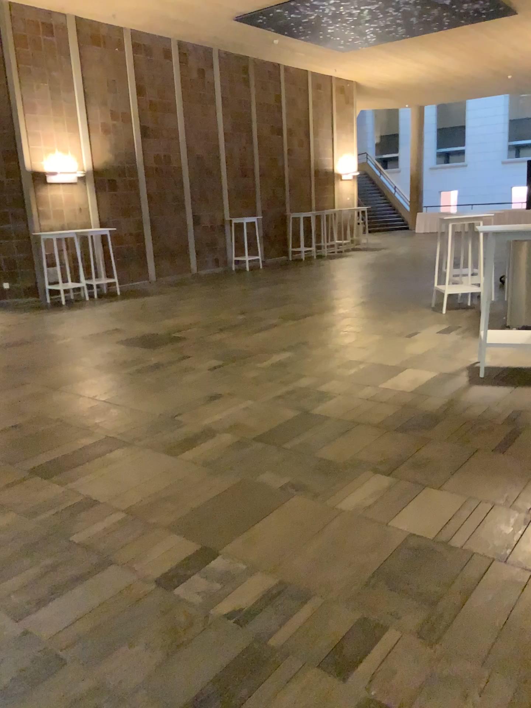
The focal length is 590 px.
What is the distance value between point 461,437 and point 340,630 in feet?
6.27

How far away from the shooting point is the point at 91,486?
3.29 m

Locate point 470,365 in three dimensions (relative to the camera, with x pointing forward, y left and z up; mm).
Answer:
(4977, -1739, -159)

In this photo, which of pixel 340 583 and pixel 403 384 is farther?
pixel 403 384

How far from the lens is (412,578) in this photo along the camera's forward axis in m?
2.35

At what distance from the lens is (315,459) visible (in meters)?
3.49

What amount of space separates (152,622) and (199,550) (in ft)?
1.56

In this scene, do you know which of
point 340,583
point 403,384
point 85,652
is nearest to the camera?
point 85,652

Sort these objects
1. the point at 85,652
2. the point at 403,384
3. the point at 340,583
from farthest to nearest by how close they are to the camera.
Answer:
1. the point at 403,384
2. the point at 340,583
3. the point at 85,652

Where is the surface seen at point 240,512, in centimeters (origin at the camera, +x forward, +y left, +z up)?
(293, 12, -82)

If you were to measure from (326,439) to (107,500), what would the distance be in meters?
1.40

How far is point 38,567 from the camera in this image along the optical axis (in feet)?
8.40

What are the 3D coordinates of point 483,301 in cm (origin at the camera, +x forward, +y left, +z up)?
(470, -175, 36)

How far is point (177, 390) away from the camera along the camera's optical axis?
485cm

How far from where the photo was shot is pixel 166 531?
2.79 m

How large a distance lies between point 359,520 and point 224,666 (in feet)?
3.46

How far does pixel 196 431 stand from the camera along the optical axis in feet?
13.1

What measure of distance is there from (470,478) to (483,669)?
134 cm

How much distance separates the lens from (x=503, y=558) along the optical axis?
95.8 inches

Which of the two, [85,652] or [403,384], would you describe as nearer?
[85,652]

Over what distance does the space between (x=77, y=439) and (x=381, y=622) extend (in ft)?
8.28

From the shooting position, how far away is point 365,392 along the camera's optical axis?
4598mm
